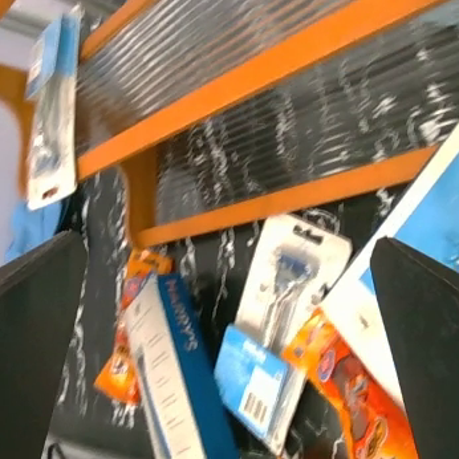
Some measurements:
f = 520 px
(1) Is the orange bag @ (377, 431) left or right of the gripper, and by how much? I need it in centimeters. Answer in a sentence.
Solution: The lateral shift required before the jaws line up with the orange bag @ (377, 431) is 10.0 centimeters right.
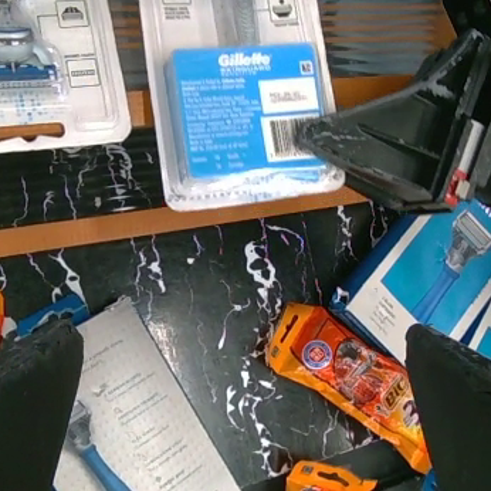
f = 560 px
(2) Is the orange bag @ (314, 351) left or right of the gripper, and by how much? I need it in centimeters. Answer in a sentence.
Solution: The lateral shift required before the jaws line up with the orange bag @ (314, 351) is 5.2 centimeters right.
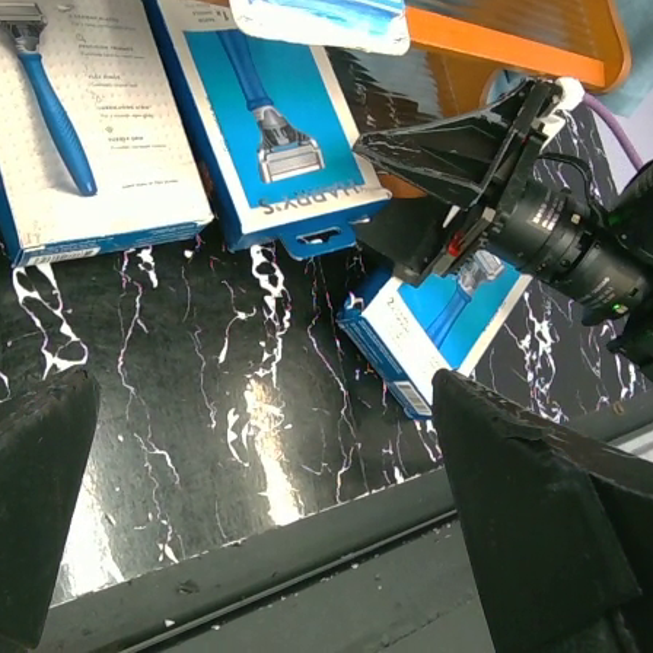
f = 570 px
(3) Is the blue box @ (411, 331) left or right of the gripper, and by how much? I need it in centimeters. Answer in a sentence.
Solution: The lateral shift required before the jaws line up with the blue box @ (411, 331) is 10.6 centimeters right.
